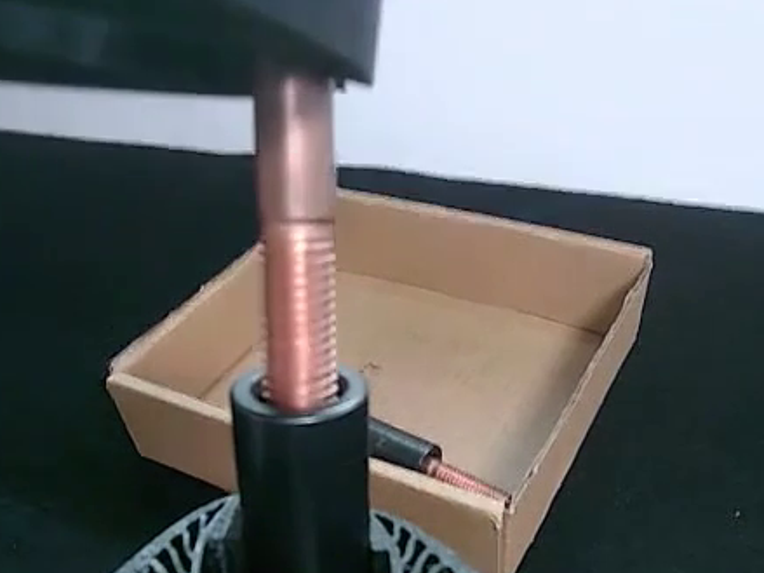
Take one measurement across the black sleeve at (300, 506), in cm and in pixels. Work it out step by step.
Real size ~ 1.9 cm
Edge pixels: (241, 510), (368, 503)
Apparent size = sqrt((368 - 241)**2 + (510 - 503)**2) = 127 px
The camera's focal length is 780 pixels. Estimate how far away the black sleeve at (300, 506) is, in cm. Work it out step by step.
Distance = focal length * real size / apparent size = 780 * 1.9 / 127 = 11.7 cm
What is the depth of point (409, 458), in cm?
29.5
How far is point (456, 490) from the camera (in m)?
0.24
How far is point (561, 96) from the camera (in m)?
0.47
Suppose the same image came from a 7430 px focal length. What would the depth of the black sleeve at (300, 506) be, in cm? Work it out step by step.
Distance = focal length * real size / apparent size = 7430 * 1.9 / 127 = 111.2 cm
